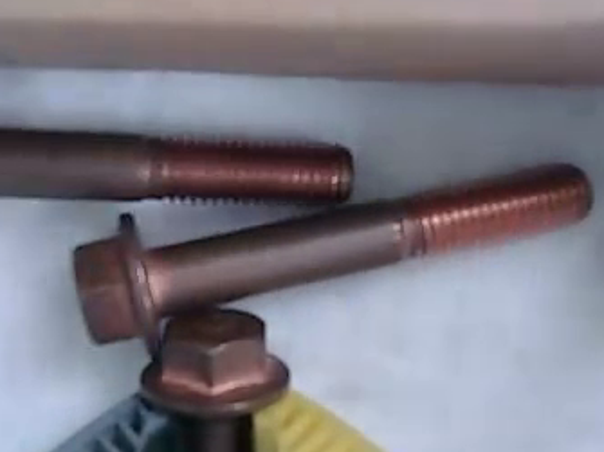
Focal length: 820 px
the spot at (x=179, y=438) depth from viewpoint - 11.5cm
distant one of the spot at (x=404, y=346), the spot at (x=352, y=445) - the spot at (x=404, y=346)
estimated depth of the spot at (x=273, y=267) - 11.8cm
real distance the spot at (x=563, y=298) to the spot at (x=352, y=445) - 4.5cm
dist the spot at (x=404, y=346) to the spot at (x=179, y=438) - 3.9cm
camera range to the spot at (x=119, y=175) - 11.5cm
